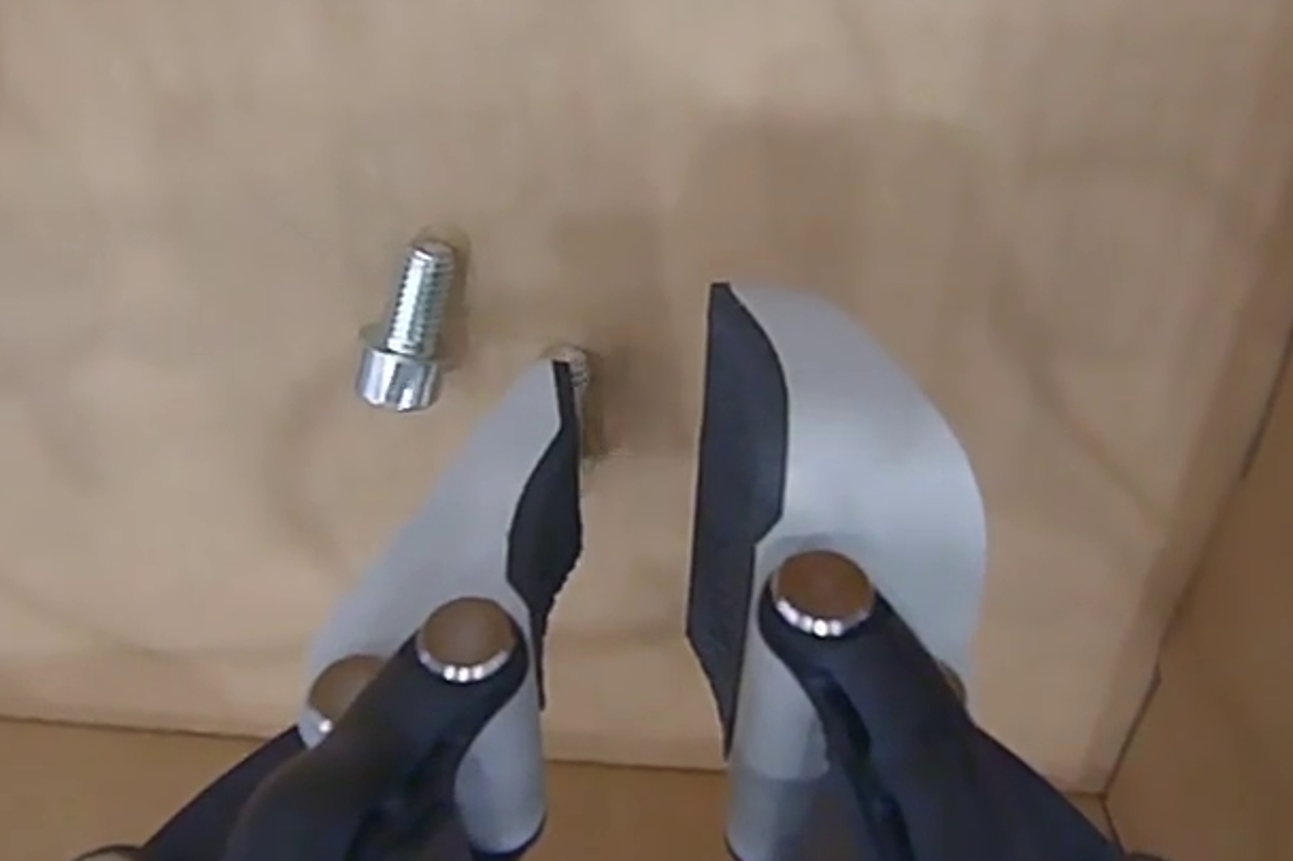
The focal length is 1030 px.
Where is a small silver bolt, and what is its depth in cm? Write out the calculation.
Position in the image: (405, 353)
Edge pixels: (393, 410), (419, 237)
Span in pixels = √((419 − 393)² + (410 − 237)²) = 175 px
Physical span ≈ 2.4 cm
Distance from the camera = focal length × physical span / span in pixels = 1030 × 2.4 / 175 = 14.1 cm
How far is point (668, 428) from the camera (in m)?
0.156
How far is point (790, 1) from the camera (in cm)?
12.5
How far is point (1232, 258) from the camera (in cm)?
13.6
